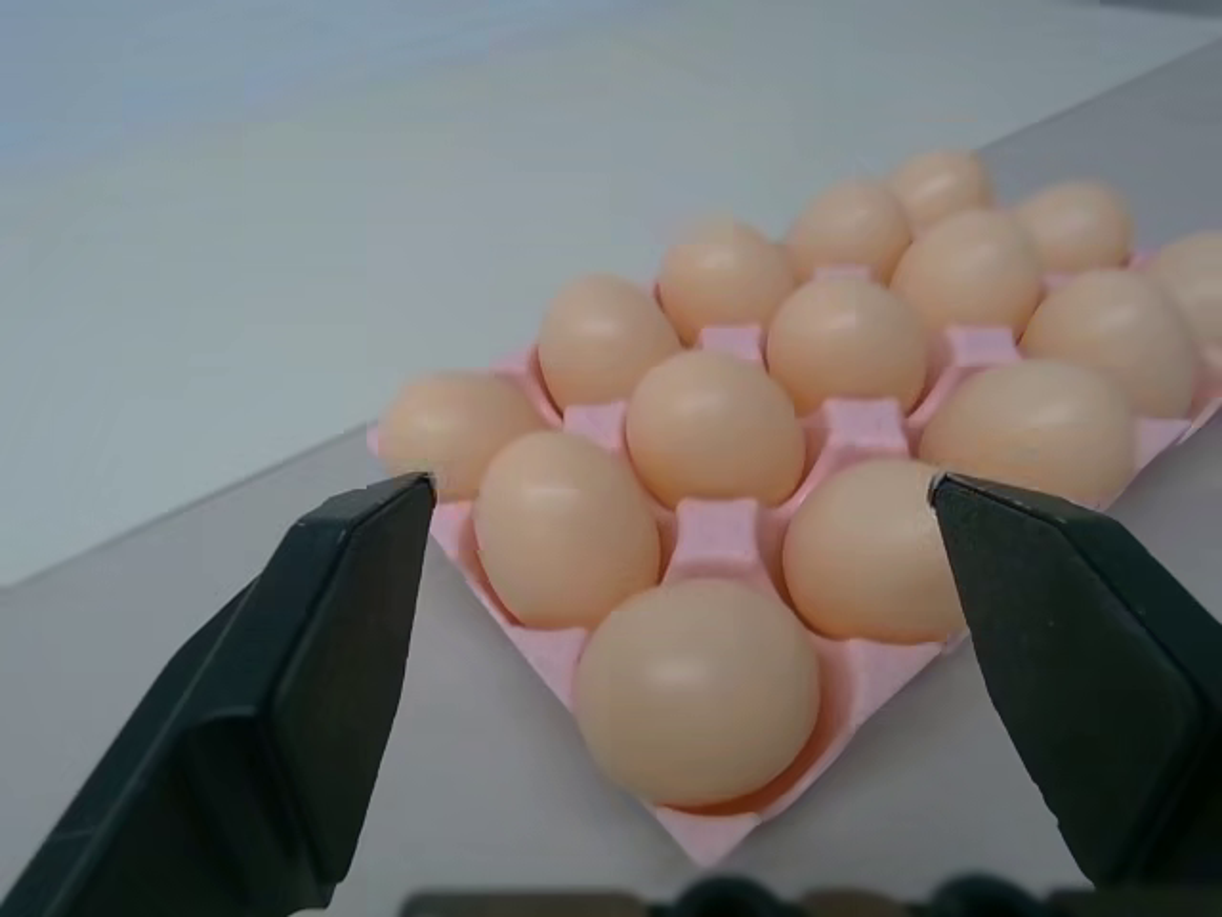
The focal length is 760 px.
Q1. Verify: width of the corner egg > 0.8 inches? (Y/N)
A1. Y

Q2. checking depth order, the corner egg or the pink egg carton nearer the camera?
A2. The corner egg is closest.

